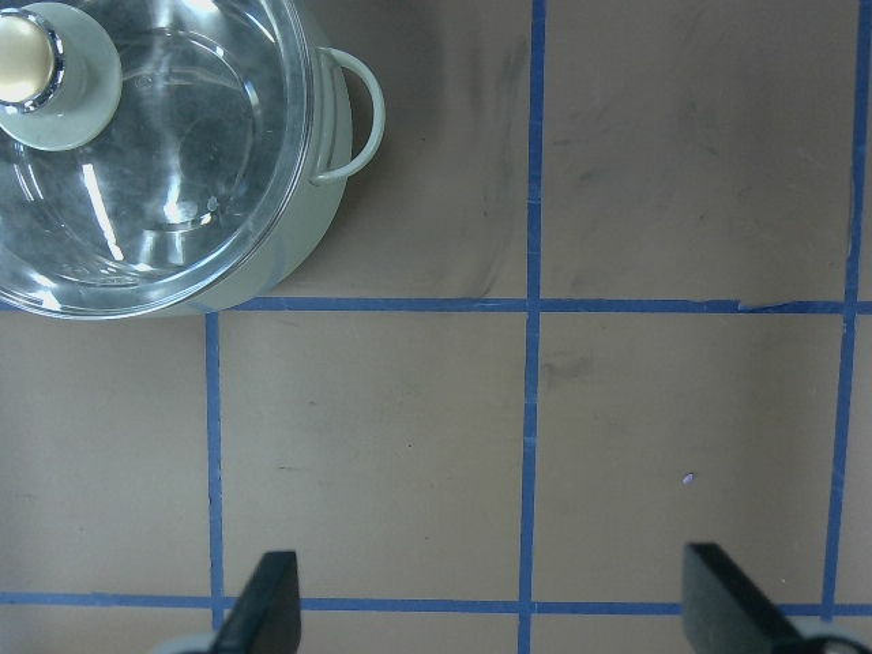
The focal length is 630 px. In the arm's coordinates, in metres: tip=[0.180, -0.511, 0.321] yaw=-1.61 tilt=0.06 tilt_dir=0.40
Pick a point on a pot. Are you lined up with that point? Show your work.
Pot: at (177, 164)
Where the gripper would land: (468, 388)
Error right in the image ≈ -0.159 m
Error up in the image ≈ 0.144 m
Image right, in the arm's axes = (cos(yaw), sin(yaw)) = (cos(-1.61), sin(-1.61)) = (-0.039, -0.999)
Image up, in the arm's axes = (-sin(yaw), cos(yaw)) = (0.999, -0.039)
Move = error right × image right + error up × image up = -0.159 × (-0.039, -0.999) + 0.144 × (0.999, -0.039) = (0.150, 0.153) m
Target = tip + move = (0.180, -0.511) + (0.150, 0.153) = (0.330, -0.358) m
Distance to move = √(0.150² + 0.153²) = 0.214 m
Lined up (within 0.02 m)? 0.214 ≥ 0.02, so no
